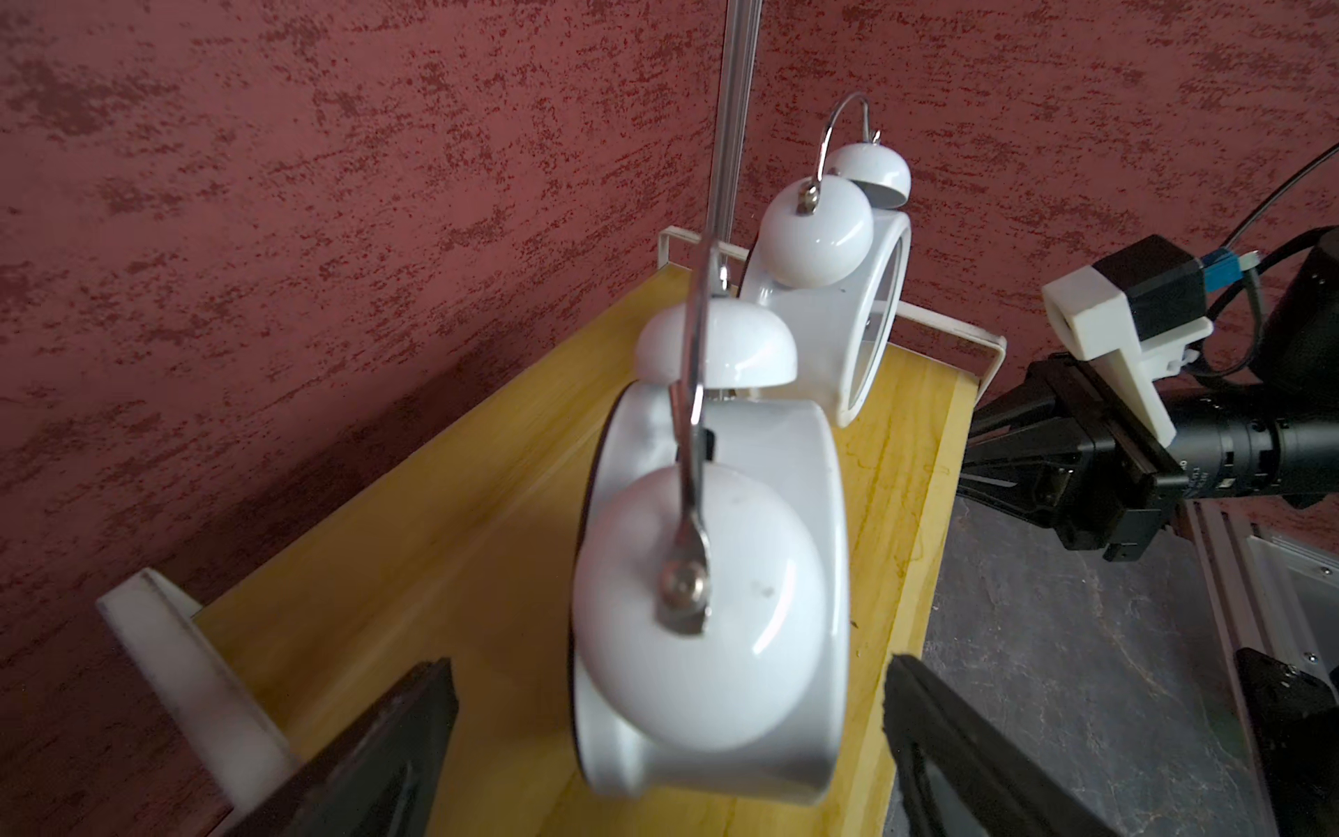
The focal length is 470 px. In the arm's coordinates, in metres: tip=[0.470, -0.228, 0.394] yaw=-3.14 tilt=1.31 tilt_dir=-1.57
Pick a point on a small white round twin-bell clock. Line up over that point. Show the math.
Small white round twin-bell clock: pixel (708, 582)
Where the gripper would land: (660, 758)
Error right in the image: about 0.006 m
Error up in the image: about 0.000 m
Image right, in the arm's axes = (cos(yaw), sin(yaw)) = (cos(-3.14), sin(-3.14)) = (-1.000, -0.002)
Image up, in the arm's axes = (-sin(yaw), cos(yaw)) = (0.002, -1.000)
Move = error right * image right + error up * image up = 0.006 * (-1.000, -0.002) + 0.000 * (0.002, -1.000) = (-0.006, 0.000) m
New position = tip + move = (0.470, -0.228) + (-0.006, 0.000) = (0.464, -0.228) m
Length of the move = sqrt((-0.006)^2 + 0.000^2) = 0.006 m
Lined up before moving (within 0.02 m)? 0.006 < 0.02, so yes
